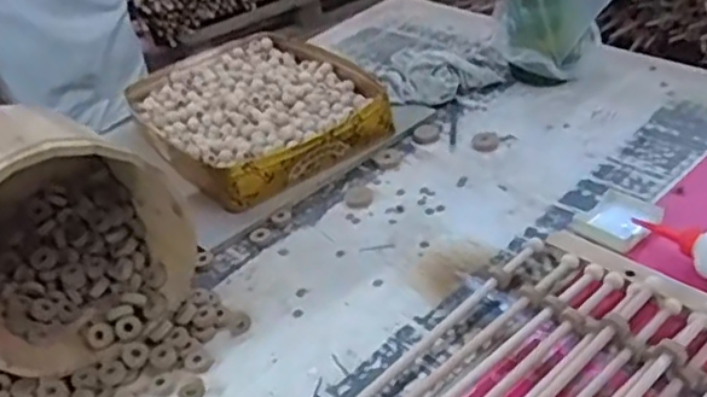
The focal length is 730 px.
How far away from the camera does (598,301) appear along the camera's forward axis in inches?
27.65

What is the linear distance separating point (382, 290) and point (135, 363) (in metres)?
0.257

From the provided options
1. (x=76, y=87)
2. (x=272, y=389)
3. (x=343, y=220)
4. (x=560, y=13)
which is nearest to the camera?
(x=272, y=389)

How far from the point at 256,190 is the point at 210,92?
10.49 inches

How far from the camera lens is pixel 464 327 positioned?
717 mm

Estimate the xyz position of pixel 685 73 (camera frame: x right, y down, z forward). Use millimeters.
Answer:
(462, -175, 1007)

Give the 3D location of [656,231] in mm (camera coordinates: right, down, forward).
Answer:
(315, 34, 742)

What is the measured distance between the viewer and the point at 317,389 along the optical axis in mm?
678

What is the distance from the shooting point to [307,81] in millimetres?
1085

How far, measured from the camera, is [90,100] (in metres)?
2.381

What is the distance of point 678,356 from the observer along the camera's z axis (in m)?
0.582

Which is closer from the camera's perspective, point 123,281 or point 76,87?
point 123,281

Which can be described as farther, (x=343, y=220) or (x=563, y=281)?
(x=343, y=220)

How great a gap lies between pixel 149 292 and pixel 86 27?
1759 millimetres

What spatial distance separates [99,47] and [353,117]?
166.3 centimetres

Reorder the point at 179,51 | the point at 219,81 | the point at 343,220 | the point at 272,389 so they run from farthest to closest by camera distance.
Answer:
the point at 179,51, the point at 219,81, the point at 343,220, the point at 272,389

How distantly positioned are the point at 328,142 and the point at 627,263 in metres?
0.397

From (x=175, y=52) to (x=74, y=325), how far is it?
203.3 cm

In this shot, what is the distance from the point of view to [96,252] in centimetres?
82.5

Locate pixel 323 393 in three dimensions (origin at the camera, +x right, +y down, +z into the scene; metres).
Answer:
(-0.028, 0.182, 0.673)

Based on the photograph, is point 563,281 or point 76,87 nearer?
point 563,281

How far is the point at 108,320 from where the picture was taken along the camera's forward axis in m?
0.752

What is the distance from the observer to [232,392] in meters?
0.695
